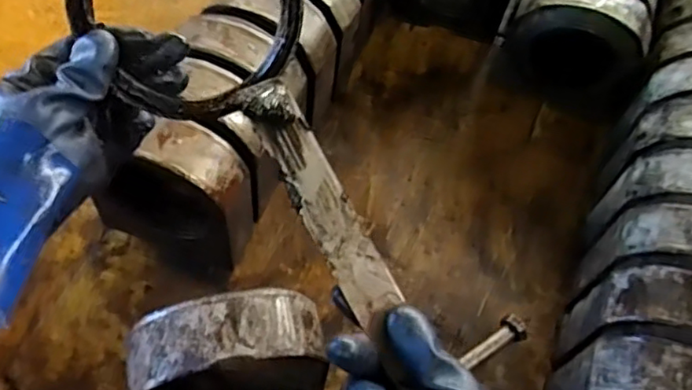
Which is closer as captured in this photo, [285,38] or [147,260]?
[285,38]

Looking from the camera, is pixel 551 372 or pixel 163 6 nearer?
pixel 551 372

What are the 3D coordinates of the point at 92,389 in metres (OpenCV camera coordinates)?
(-0.349, 0.267, 0.826)

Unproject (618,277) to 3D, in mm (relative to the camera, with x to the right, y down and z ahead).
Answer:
(358, 109, 813)

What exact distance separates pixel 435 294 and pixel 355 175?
25.4cm

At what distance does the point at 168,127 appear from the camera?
784 mm

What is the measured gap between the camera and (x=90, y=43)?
394mm

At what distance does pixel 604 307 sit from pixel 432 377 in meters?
0.525

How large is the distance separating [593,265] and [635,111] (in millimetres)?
315

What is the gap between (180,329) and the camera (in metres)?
0.638

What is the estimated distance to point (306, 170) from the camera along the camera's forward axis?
409mm

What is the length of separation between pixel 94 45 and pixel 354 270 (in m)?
0.225

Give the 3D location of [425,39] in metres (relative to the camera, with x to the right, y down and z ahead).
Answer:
(0.166, -0.327, 1.278)

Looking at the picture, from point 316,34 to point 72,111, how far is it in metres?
0.623

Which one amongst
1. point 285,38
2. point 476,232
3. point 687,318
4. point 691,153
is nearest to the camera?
point 285,38

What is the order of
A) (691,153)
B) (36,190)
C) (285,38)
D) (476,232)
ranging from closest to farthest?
1. (36,190)
2. (285,38)
3. (691,153)
4. (476,232)

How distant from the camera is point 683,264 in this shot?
0.770 metres

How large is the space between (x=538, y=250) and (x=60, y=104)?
845mm

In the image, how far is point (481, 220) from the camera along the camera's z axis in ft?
3.432

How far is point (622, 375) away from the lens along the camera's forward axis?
0.709m

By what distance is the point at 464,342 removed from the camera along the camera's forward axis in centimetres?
92.9

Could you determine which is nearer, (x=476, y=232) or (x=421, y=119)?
(x=476, y=232)

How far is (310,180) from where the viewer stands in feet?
1.335
